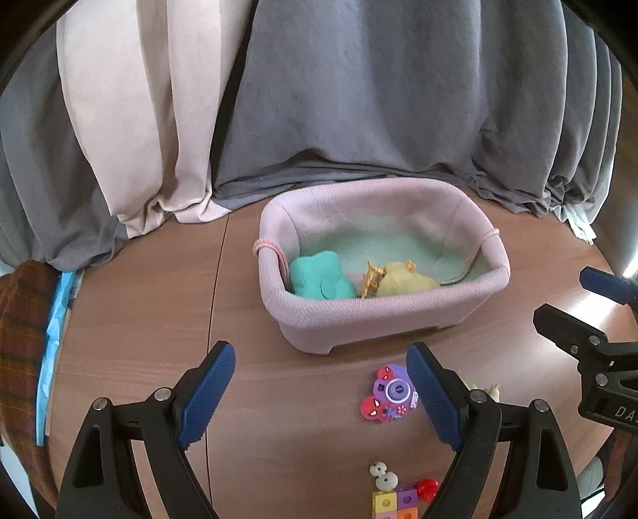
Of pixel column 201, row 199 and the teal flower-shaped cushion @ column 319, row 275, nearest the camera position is the teal flower-shaped cushion @ column 319, row 275.
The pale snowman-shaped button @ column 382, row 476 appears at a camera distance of 15.8 cm.
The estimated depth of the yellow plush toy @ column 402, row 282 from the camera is 23.1 cm.
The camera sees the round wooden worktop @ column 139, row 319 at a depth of 28.2 cm.
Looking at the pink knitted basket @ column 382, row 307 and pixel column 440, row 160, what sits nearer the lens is the pink knitted basket @ column 382, row 307.
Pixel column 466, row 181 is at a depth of 45.7 cm.
